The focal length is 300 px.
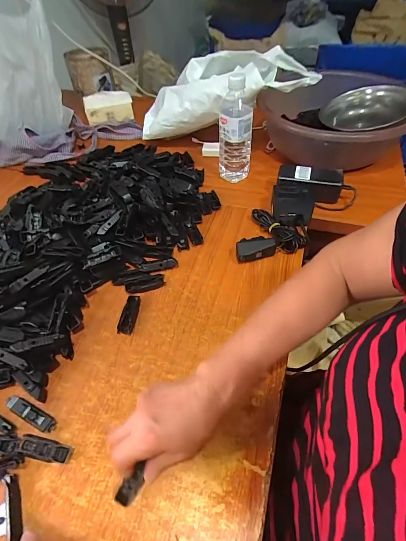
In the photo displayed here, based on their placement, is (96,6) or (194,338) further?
(96,6)

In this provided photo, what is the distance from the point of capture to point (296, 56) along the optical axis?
1.702 metres

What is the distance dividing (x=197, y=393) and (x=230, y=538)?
151mm

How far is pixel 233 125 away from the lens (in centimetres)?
59.1

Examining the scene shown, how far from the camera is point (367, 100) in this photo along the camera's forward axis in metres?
0.741

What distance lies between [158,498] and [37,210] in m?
0.502

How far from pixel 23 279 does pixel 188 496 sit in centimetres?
37.3

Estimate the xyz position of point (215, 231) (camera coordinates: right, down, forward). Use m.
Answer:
(0.024, -0.076, 0.595)

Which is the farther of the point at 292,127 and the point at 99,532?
the point at 292,127

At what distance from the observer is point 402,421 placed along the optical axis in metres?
0.207

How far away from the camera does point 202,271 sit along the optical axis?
53.9 cm

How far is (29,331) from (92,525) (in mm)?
253

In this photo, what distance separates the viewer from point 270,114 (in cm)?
64.5

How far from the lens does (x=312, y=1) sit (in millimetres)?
1487

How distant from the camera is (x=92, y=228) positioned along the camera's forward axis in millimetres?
555

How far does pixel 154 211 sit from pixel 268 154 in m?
0.365

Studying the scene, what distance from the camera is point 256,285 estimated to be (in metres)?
0.517

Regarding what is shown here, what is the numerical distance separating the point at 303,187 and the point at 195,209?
0.217 meters

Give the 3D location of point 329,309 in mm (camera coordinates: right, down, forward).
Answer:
(152, 47, 364)

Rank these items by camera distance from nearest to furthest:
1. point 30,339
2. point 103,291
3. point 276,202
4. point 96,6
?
point 30,339 → point 103,291 → point 276,202 → point 96,6

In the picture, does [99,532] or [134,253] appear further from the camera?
[134,253]

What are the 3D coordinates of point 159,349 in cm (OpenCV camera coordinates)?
(-6.5, 11.7, 44.9)

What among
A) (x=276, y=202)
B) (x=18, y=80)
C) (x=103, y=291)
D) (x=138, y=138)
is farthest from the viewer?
(x=138, y=138)
